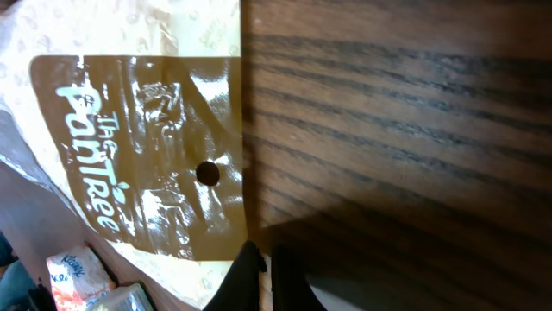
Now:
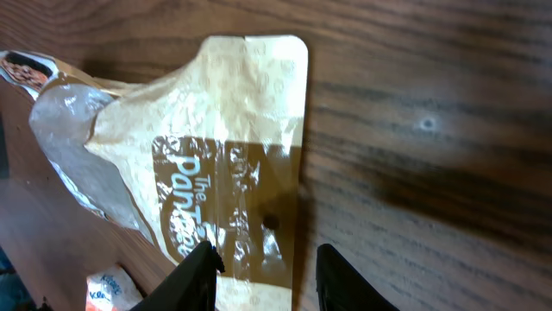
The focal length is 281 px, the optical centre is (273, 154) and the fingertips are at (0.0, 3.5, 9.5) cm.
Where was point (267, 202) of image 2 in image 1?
[200, 146]
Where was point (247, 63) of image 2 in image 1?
out of view
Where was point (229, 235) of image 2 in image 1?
[156, 198]
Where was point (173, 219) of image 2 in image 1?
[83, 182]
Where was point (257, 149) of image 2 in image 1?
[175, 65]
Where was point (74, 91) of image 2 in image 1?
out of view
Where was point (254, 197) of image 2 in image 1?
[181, 140]
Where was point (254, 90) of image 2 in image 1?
out of view
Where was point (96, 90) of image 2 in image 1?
out of view
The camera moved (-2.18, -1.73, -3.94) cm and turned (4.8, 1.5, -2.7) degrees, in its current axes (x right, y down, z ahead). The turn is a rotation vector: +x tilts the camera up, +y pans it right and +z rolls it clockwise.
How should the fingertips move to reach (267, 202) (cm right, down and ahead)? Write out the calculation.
In image 1: (200, 146)
Lens distortion: small
Corrected for the turn = (200, 146) rotated by (-4.8, -1.5, 2.7) degrees = (192, 166)
Parallax in x = 192 - 267 = -75 px
Pixels from centre = 192 - 273 = -81 px
Depth = (focal length · move right - pixels from centre · move ahead) / parallax = (281 · (-2.18) - (-81) · (-3.94)) / (-75) = (-612.58 - 319.14) / (-75) = -931.72 / (-75) = 12.4 cm
Right of the camera = (x - centre x) · depth / focal length = (267 - 273) · 12.4 / 281 = -0.3 cm
Down from the camera = (y - centre y) · depth / focal length = (202 - 154) · 12.4 / 281 = 2.1 cm
From the fingertips = (right, down, depth) - fingertips = (-0.3, 2.1, 12.4) - (0.0, 3.5, 9.5) = (-0.3, -1.4, 2.9) cm
If I closed now, would that point be between the fingertips? no
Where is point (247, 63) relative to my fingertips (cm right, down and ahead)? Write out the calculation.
In image 1: out of view, so can't triangulate
Depth ≈ 11.7 cm
Right of the camera = (x - centre x) · depth / focal length = (247 - 273) · 11.7 / 281 = -1.1 cm
Down from the camera = (y - centre y) · depth / focal length = (63 - 154) · 11.7 / 281 = -3.8 cm
From the fingertips = (right, down, depth) - fingertips = (-1.1, -3.8, 11.7) - (0.0, 3.5, 9.5) = (-1.1, -7.3, 2.2) cm
If I closed now, would that point be between the fingertips? no
